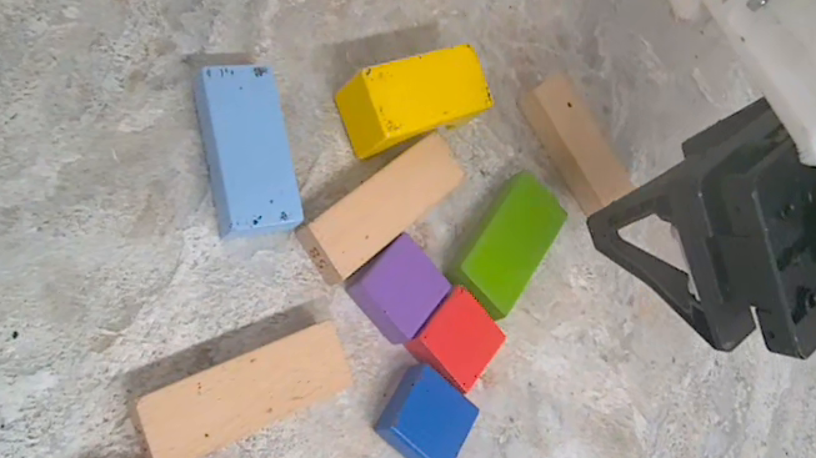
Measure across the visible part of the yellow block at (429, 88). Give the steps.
Real size ≈ 6.4 cm
Opposite edges: (343, 123), (483, 67)
Apparent size = sqrt((483 - 343)^2 + (123 - 67)^2) = 151 px
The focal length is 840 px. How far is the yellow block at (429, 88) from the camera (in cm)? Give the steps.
Depth = focal length * real size / apparent size = 840 * 6.4 / 151 = 35.6 cm
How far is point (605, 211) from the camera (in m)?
0.35
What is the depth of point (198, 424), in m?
0.28
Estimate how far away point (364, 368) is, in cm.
33.3
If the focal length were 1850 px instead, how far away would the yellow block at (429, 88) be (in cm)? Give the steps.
Depth = focal length * real size / apparent size = 1850 * 6.4 / 151 = 78.4 cm
